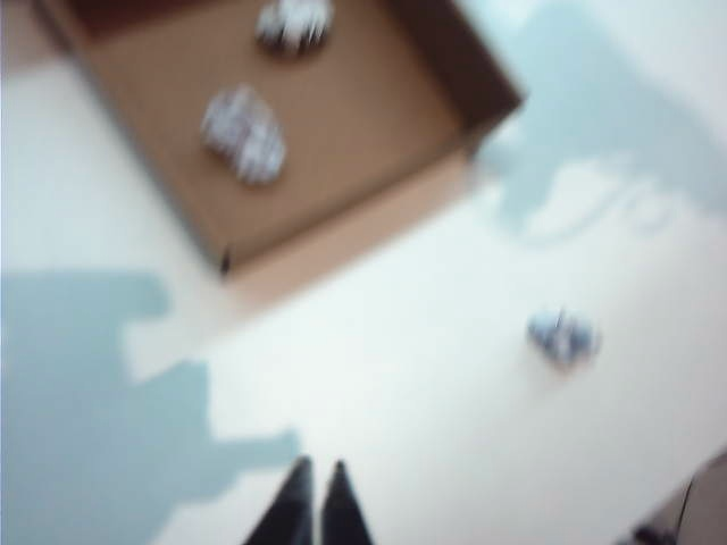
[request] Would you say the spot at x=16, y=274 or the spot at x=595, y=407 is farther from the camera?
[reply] the spot at x=595, y=407
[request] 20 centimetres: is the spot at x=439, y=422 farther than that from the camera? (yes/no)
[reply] yes
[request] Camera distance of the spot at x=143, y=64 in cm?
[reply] 31.0 centimetres
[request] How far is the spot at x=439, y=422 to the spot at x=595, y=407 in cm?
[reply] 11.6 centimetres
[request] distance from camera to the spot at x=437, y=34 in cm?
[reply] 32.9 centimetres
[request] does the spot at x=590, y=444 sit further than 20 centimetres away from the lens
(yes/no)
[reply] yes
